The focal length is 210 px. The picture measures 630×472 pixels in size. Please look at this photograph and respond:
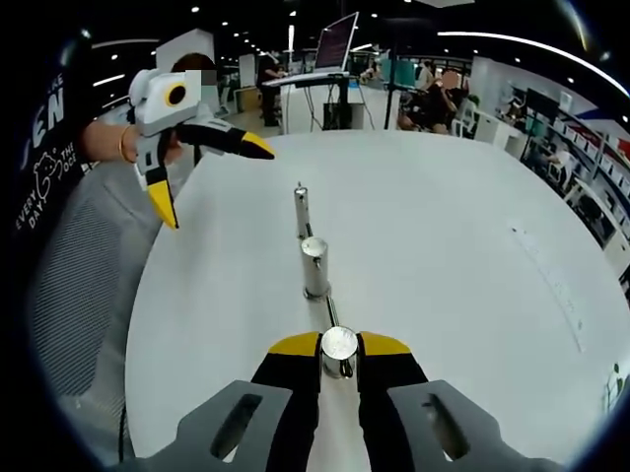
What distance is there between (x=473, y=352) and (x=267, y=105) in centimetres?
380.4

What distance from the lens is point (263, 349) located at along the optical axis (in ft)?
0.511

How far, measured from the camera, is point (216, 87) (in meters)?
3.099

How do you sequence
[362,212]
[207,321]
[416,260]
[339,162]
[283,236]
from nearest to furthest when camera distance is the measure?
[207,321], [416,260], [283,236], [362,212], [339,162]

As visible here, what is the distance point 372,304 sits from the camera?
181mm

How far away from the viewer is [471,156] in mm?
470

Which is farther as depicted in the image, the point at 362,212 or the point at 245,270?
the point at 362,212

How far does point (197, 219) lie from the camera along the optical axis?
0.286 m

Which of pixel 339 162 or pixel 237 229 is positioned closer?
pixel 237 229

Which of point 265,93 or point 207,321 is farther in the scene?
point 265,93

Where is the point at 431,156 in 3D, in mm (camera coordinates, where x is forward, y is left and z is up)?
(432, -285, 201)

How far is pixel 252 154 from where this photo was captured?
231 millimetres

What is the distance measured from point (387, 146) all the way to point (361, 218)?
30.4cm

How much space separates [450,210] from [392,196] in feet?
0.319

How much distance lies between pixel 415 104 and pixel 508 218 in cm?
212.2

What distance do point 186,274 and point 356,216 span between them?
229 mm

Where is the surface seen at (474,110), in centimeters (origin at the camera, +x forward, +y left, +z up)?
(211.1, -247.4, 202.6)

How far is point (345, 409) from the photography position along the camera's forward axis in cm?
11.6

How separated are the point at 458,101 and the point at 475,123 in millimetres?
1059

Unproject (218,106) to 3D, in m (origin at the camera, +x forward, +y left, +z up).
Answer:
(3.309, 2.004, 2.612)

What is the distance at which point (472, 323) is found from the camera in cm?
15.1

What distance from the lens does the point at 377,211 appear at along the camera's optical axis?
0.913 ft

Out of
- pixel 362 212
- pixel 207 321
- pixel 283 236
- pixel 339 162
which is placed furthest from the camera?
pixel 339 162
